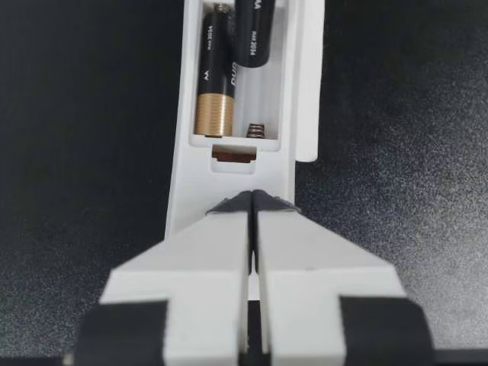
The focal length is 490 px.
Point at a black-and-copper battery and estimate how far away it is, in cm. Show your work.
Pixel: (217, 75)
Edge pixels: (199, 69), (236, 72)
Apparent size = √((236 − 199)² + (72 − 69)²) = 37 px
Real size ≈ 1.4 cm
Distance = focal length × real size / apparent size = 490 × 1.4 / 37 = 18.5 cm
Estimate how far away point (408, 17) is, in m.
0.202
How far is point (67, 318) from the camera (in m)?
0.186
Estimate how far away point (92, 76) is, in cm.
19.8
